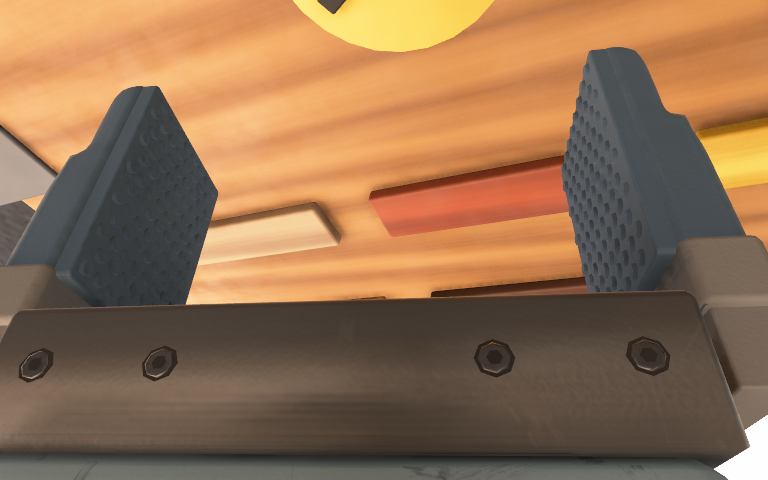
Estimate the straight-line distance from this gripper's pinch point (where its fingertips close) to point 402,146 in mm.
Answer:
252

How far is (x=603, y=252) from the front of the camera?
0.102m

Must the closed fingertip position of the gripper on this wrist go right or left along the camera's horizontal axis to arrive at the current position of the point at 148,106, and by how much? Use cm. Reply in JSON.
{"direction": "left", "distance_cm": 5.0}

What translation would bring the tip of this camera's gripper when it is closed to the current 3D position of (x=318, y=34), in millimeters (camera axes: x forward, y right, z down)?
(188, -38, -99)

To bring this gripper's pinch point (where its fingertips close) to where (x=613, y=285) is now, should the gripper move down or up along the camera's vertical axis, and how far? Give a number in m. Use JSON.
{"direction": "down", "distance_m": 0.035}

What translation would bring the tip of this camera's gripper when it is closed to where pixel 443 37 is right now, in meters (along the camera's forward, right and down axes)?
(0.064, 0.025, -0.048)

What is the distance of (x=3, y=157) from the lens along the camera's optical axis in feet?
1.477

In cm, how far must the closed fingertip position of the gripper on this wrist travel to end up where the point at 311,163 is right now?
28.4

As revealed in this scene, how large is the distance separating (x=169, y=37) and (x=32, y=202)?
287 millimetres

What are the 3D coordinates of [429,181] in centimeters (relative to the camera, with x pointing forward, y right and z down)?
(39.6, 3.5, -4.5)

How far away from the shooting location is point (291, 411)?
0.062m

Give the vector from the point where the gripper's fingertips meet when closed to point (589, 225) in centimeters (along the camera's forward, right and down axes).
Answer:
(-1.8, 4.6, 2.4)

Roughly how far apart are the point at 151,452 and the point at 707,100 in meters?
0.351

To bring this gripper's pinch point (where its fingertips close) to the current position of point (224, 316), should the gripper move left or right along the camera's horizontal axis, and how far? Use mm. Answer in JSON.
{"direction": "left", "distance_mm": 20}

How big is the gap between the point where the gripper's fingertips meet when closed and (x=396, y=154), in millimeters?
258

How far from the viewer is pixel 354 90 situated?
345mm

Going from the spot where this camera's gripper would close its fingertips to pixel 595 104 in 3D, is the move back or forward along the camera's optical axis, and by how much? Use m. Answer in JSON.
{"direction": "back", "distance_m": 0.024}

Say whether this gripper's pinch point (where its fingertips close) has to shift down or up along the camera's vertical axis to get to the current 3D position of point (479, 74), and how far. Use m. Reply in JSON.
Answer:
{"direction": "up", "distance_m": 0.076}

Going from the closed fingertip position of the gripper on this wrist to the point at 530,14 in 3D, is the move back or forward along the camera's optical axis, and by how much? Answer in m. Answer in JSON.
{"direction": "forward", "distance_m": 0.158}
